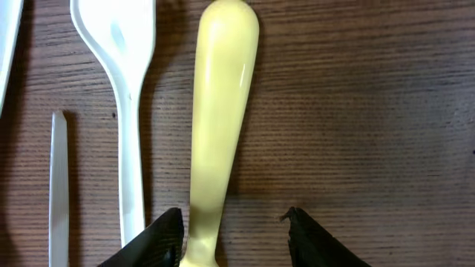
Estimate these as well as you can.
> If the thin white handle were knocked straight sideways toward the closer of the photo's left and right edges, which edge would it head for, right or left? Format: JSON
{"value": "left"}
> If this photo were printed on thin paper and viewed from the printed side, on which side would the thin white handle be: right or left? Format: JSON
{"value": "left"}
